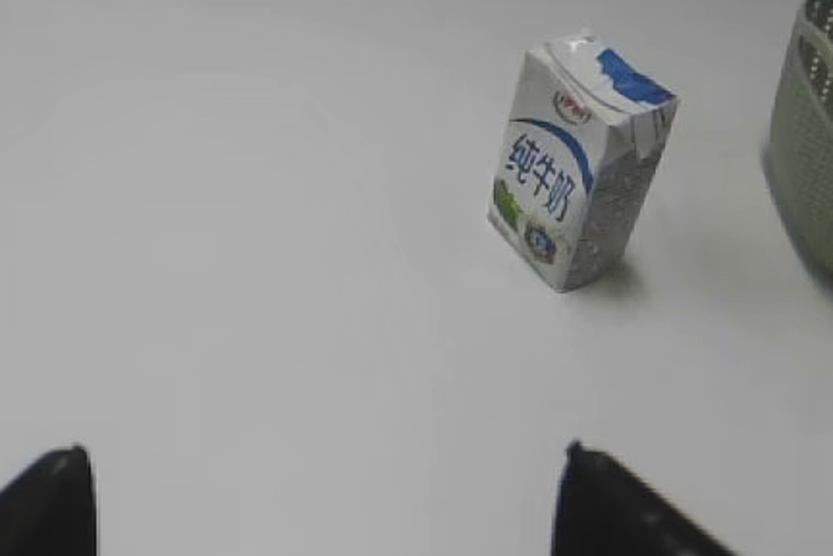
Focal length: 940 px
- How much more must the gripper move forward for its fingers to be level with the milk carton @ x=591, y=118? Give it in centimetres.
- Looks like 31.6 centimetres.
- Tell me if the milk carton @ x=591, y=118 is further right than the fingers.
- Yes.
